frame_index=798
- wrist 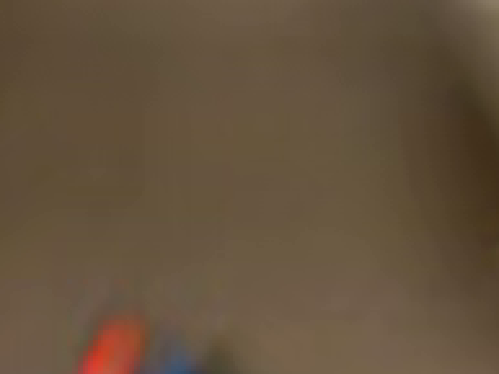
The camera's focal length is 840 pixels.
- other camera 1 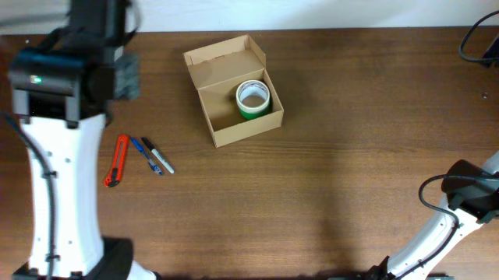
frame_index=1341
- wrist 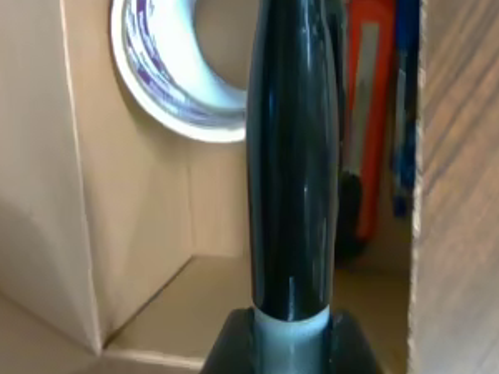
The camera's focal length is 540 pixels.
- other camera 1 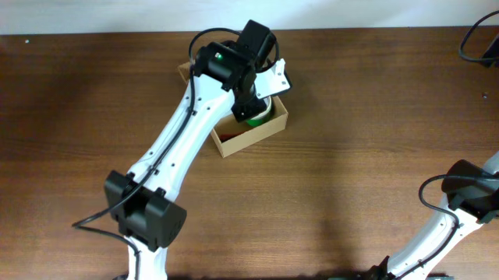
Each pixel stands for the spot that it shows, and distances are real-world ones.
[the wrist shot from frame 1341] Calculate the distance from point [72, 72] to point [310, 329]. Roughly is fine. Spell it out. Seventeen centimetres.
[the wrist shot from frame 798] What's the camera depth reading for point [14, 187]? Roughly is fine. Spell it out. Fifty centimetres.
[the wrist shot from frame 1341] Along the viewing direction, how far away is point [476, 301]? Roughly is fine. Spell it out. Twenty-nine centimetres.
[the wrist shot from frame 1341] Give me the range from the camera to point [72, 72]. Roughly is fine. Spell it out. Twenty-two centimetres.
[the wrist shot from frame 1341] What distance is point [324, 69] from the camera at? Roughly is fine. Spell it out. Seven centimetres.
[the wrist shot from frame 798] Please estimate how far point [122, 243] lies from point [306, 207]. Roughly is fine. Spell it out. Eleven centimetres.
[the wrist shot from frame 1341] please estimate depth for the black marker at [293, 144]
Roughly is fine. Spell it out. Seven centimetres.
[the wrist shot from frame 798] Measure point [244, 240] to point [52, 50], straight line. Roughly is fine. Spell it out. Seventeen centimetres.
